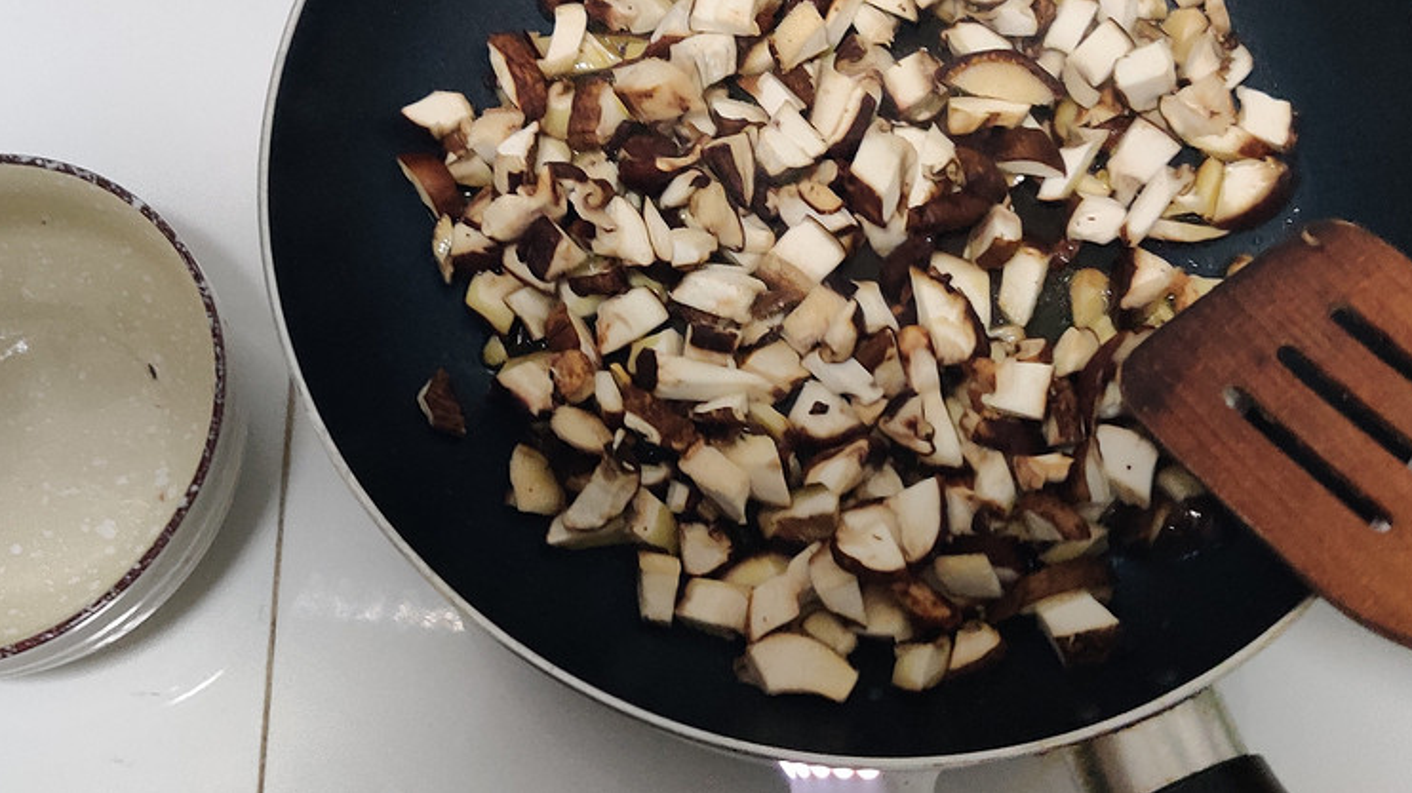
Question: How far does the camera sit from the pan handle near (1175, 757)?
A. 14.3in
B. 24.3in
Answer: A

